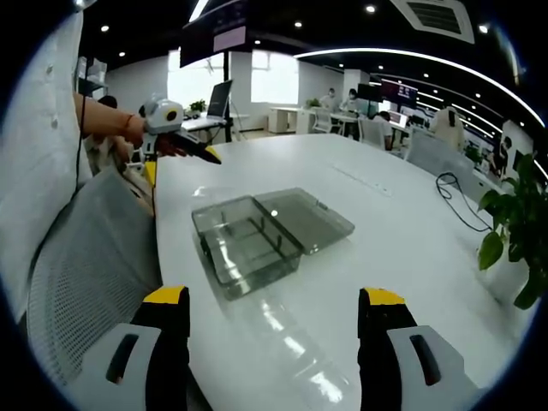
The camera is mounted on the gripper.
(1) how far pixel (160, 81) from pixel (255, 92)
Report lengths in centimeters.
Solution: 275.0 cm
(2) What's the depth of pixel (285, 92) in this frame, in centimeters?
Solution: That's 480.8 cm.
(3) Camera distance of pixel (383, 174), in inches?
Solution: I'd say 23.6 in.
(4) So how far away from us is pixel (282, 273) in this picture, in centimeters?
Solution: Maybe 23.3 cm.
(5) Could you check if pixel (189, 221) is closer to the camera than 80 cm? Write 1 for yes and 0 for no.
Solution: 1
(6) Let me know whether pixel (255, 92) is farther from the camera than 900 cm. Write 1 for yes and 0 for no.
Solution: 0
